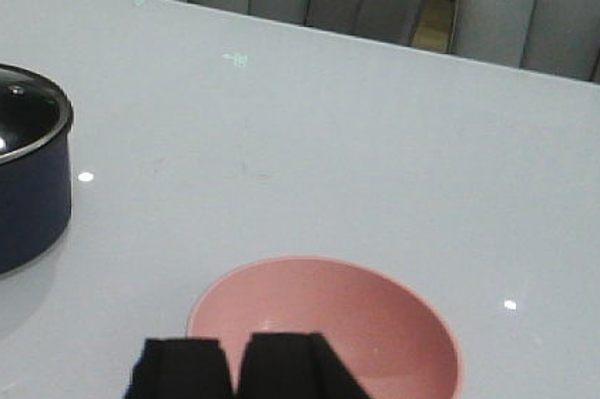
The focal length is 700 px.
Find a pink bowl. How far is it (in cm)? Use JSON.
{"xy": [382, 329], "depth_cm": 39.6}
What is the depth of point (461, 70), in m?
0.834
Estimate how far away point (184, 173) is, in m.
0.596
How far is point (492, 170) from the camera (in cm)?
63.0
